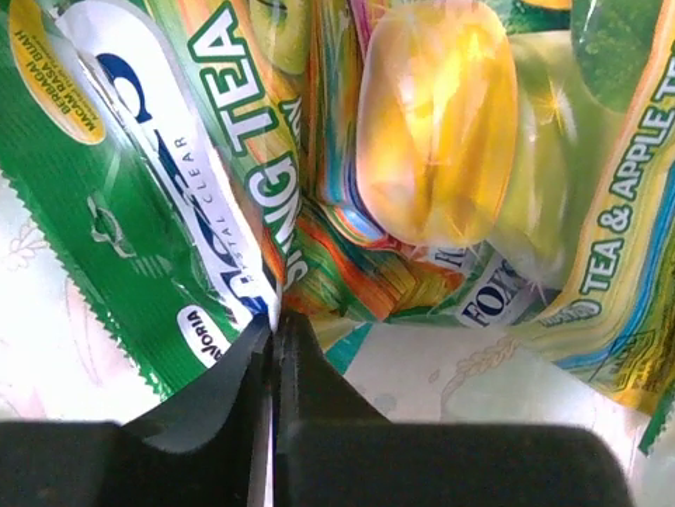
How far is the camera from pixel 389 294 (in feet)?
0.49

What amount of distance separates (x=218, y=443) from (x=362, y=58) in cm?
8.9

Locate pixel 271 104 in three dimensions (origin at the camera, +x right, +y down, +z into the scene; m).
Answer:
(-0.015, -0.033, 0.121)

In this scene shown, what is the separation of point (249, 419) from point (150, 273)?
0.08 metres

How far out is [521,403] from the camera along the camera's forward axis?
0.592ft

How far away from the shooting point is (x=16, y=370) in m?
0.18

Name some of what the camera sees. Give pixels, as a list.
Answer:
- green-yellow snack packet [199,153]

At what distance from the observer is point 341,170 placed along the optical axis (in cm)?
13.1

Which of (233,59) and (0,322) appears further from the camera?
(0,322)

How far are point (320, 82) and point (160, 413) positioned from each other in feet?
0.26

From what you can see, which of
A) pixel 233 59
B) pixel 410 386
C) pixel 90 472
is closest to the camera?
pixel 90 472

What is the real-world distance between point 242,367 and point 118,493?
70mm

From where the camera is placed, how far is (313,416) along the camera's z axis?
0.08 meters

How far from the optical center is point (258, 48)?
11.6 centimetres

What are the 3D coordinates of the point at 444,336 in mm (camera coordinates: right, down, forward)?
(34, 26, 177)

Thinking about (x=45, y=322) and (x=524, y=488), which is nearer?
(x=524, y=488)

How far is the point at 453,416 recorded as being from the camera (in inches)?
7.01

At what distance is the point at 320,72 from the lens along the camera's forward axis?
0.12m
